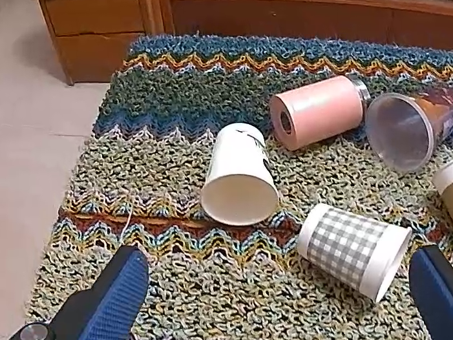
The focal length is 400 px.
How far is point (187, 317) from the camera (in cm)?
32.6
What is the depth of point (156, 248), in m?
0.372
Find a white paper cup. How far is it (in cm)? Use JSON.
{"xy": [361, 251], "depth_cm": 30.7}
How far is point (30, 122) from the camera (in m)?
1.385
